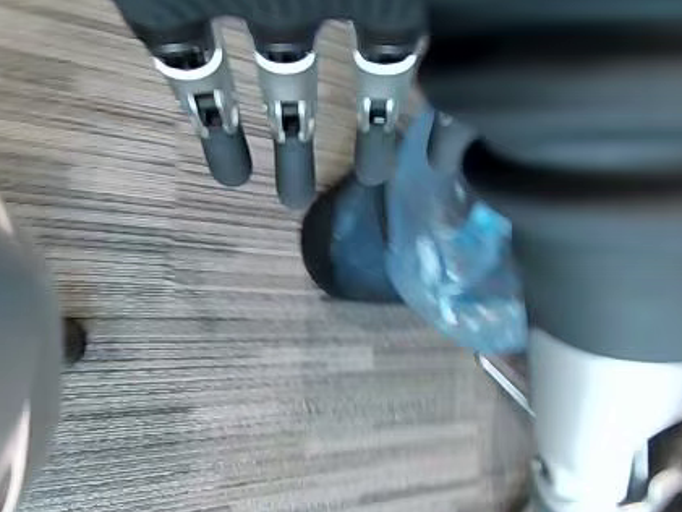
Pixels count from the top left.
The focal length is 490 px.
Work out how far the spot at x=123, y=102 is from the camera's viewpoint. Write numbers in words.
Fifty-eight centimetres

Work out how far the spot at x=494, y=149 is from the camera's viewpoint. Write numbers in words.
Seven centimetres

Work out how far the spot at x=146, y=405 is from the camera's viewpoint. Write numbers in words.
Fifty-five centimetres

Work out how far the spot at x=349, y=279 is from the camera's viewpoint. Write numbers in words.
Sixty-one centimetres

